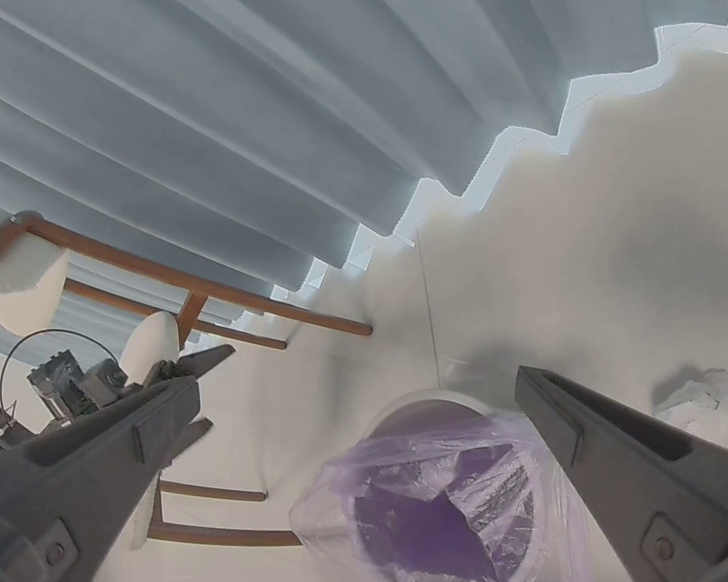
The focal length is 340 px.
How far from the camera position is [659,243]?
403 millimetres

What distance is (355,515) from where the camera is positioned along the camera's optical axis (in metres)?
0.378

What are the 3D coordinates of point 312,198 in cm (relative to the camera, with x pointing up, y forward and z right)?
(21.3, 77.7, -12.3)

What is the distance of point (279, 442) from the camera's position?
2.991 ft

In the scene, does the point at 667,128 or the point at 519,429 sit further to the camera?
the point at 667,128

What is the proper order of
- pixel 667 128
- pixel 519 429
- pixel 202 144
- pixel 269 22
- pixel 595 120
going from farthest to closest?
pixel 202 144
pixel 595 120
pixel 667 128
pixel 269 22
pixel 519 429

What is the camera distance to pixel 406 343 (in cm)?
71.4

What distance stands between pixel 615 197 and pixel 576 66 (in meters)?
0.258

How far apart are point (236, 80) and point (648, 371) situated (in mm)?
757

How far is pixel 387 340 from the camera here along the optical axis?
751mm

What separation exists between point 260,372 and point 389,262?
0.582 m

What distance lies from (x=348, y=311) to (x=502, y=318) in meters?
0.408

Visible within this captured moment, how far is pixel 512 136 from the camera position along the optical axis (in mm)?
626

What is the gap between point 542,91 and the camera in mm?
462

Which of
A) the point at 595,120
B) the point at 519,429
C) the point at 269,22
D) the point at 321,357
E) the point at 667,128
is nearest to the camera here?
the point at 519,429

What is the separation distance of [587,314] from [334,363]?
0.576 meters

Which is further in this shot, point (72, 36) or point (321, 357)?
point (321, 357)

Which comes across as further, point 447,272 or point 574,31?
point 447,272

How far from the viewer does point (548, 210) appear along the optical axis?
553 mm

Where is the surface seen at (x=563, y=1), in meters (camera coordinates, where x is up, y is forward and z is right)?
(0.426, 0.358, 0.317)

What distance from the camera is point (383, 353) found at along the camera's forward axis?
29.55 inches

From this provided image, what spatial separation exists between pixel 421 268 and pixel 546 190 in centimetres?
30.3

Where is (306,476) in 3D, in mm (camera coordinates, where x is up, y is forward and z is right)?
(-455, 806, -136)
